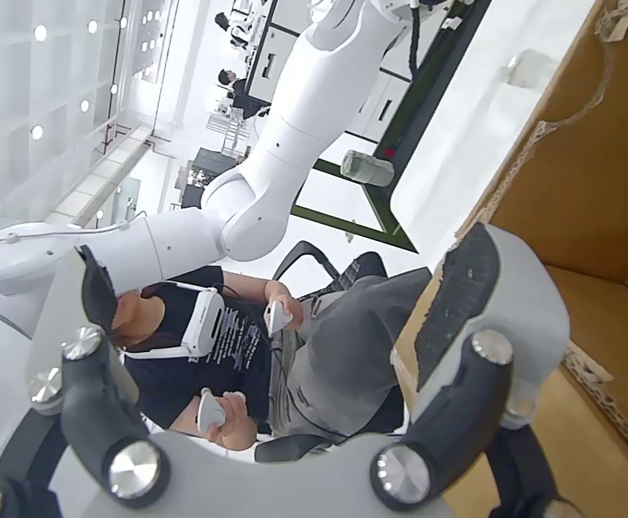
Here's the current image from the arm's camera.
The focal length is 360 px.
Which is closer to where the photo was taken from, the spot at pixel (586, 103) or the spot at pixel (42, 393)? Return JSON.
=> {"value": "spot at pixel (42, 393)"}
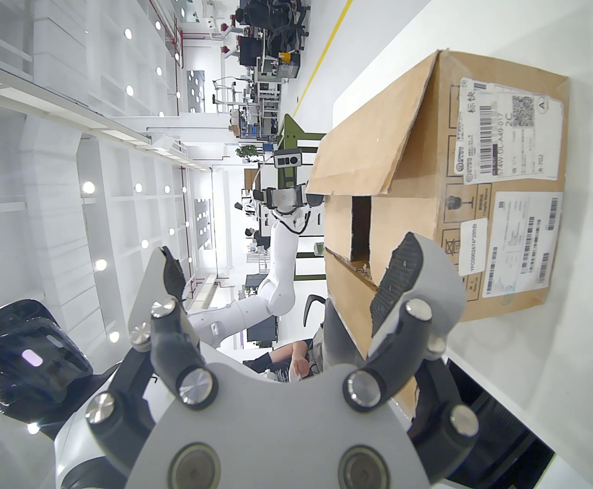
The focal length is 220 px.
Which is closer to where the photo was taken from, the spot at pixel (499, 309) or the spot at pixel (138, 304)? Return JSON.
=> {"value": "spot at pixel (138, 304)"}
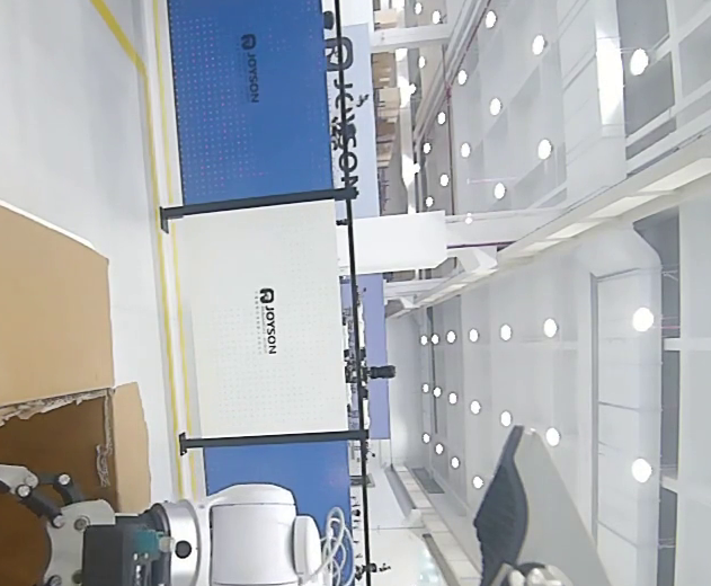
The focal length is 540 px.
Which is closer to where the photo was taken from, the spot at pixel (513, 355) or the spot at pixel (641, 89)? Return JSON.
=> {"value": "spot at pixel (641, 89)"}
